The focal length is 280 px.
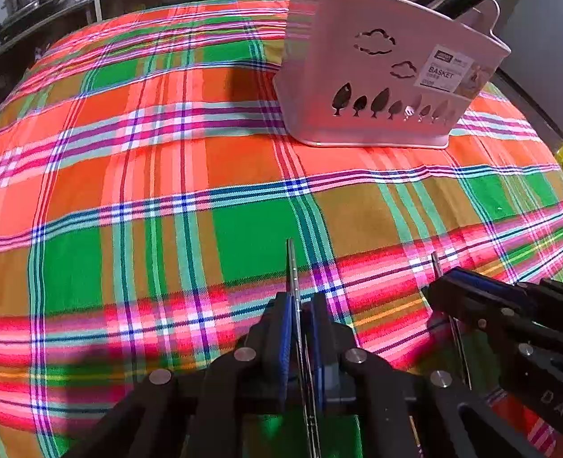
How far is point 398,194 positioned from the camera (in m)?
0.167

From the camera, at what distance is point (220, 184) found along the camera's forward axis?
0.151 meters

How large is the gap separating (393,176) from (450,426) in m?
0.160

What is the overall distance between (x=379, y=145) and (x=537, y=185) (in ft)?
0.684

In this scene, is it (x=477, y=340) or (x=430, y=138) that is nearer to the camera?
(x=477, y=340)

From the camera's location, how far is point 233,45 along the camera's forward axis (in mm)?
223

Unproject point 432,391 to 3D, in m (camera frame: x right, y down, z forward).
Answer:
(0.041, 0.045, 0.057)

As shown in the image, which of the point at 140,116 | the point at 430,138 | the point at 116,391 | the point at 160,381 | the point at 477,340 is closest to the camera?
the point at 160,381

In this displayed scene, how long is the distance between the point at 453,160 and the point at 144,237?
0.762 feet

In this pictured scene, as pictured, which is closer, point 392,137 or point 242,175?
point 242,175

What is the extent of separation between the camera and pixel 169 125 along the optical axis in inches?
6.58

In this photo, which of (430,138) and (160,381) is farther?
(430,138)

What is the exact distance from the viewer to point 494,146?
216 mm

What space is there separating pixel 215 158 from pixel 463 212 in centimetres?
17.3

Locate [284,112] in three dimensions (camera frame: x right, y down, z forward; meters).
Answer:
(0.001, -0.084, 0.188)

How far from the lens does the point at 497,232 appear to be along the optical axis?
16.3cm

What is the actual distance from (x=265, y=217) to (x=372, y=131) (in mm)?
102

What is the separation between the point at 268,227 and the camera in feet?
0.469

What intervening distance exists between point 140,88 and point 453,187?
261mm

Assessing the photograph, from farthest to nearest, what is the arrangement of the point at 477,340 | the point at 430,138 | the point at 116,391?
1. the point at 430,138
2. the point at 477,340
3. the point at 116,391

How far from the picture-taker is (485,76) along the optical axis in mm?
134

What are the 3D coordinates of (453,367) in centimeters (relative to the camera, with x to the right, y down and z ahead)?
(9.3, 7.6, 11.5)

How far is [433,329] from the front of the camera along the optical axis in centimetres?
12.6
